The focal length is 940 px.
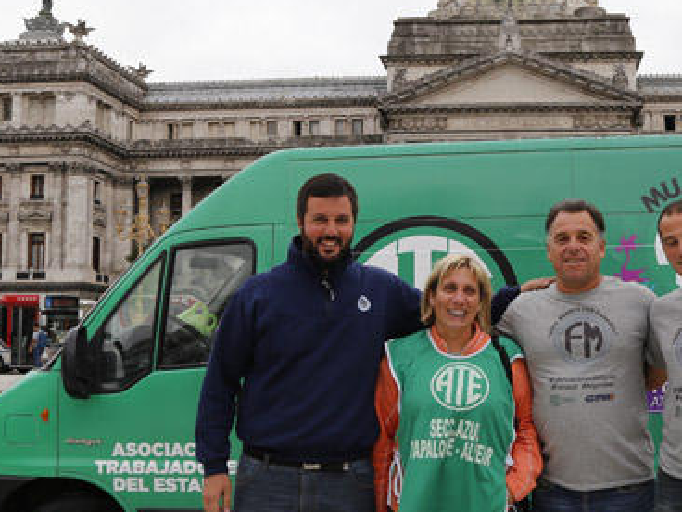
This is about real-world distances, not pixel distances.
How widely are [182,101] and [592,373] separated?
71.2 meters

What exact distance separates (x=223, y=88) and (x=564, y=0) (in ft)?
86.7

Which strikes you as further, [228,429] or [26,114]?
[26,114]

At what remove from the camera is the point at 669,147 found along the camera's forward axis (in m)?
5.49

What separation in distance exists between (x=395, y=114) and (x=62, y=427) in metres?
53.6

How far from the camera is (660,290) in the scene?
5.32 m

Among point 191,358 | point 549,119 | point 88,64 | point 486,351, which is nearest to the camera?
point 486,351

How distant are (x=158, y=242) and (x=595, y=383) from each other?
3.28 m

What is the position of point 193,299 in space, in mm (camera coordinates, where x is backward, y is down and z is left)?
(-5929, 270, 880)

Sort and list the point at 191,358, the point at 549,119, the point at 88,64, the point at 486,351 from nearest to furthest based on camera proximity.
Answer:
1. the point at 486,351
2. the point at 191,358
3. the point at 549,119
4. the point at 88,64

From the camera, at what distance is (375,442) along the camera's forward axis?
3827 millimetres

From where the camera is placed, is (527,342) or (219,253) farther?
(219,253)

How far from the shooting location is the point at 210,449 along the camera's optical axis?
3859mm

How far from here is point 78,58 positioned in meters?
66.8

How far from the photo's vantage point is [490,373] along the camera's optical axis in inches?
143

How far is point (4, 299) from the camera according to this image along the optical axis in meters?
38.3

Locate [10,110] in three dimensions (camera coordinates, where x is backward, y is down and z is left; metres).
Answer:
(-67.87, -9.76, 21.94)

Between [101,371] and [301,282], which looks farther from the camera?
[101,371]

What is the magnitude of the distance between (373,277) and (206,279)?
7.11ft

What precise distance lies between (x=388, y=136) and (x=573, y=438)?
55.7 metres

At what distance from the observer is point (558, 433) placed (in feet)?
12.1

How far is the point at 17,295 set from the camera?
38.5 metres

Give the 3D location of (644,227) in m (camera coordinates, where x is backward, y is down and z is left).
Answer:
(-5.38, -0.17, -1.80)
